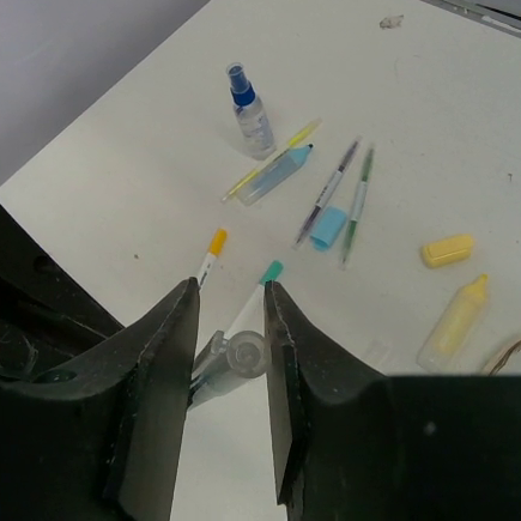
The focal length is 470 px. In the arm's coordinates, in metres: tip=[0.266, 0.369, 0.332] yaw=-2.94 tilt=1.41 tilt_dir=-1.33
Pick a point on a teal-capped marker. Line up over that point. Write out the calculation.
Teal-capped marker: at (276, 268)
Spot straight below the gripper: (331, 427)
Error right in the picture ≈ -0.044 m
Error up in the picture ≈ 0.154 m
Picture right, in the arm's axes = (cos(yaw), sin(yaw)) = (cos(-2.94), sin(-2.94)) = (-0.980, -0.200)
Picture up, in the arm's axes = (-sin(yaw), cos(yaw)) = (0.200, -0.980)
Move = error right × picture right + error up × picture up = -0.044 × (-0.980, -0.200) + 0.154 × (0.200, -0.980) = (0.074, -0.142) m
Goal = tip + move = (0.266, 0.369) + (0.074, -0.142) = (0.340, 0.227) m
Length of the move = √(0.074² + (-0.142)²) = 0.160 m
Lined up already (within 0.02 m)? 0.160 ≥ 0.02, so no
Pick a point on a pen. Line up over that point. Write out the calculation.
Pen: at (328, 191)
Spot straight below the gripper: (331, 427)
Error right in the picture ≈ 0.017 m
Error up in the picture ≈ 0.238 m
Picture right, in the arm's axes = (cos(yaw), sin(yaw)) = (cos(-2.94), sin(-2.94)) = (-0.980, -0.200)
Picture up, in the arm's axes = (-sin(yaw), cos(yaw)) = (0.200, -0.980)
Move = error right × picture right + error up × picture up = 0.017 × (-0.980, -0.200) + 0.238 × (0.200, -0.980) = (0.031, -0.237) m
Goal = tip + move = (0.266, 0.369) + (0.031, -0.237) = (0.297, 0.132) m
Length of the move = √(0.031² + (-0.237)²) = 0.239 m
Lined up already (within 0.02 m)? 0.239 ≥ 0.02, so no
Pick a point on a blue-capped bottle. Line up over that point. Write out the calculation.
Blue-capped bottle: at (248, 107)
Spot straight below the gripper: (331, 427)
Error right in the picture ≈ -0.052 m
Error up in the picture ≈ 0.296 m
Picture right, in the arm's axes = (cos(yaw), sin(yaw)) = (cos(-2.94), sin(-2.94)) = (-0.980, -0.200)
Picture up, in the arm's axes = (-sin(yaw), cos(yaw)) = (0.200, -0.980)
Move = error right × picture right + error up × picture up = -0.052 × (-0.980, -0.200) + 0.296 × (0.200, -0.980) = (0.110, -0.280) m
Goal = tip + move = (0.266, 0.369) + (0.110, -0.280) = (0.376, 0.089) m
Length of the move = √(0.110² + (-0.280)²) = 0.301 m
Lined up already (within 0.02 m)? 0.301 ≥ 0.02, so no
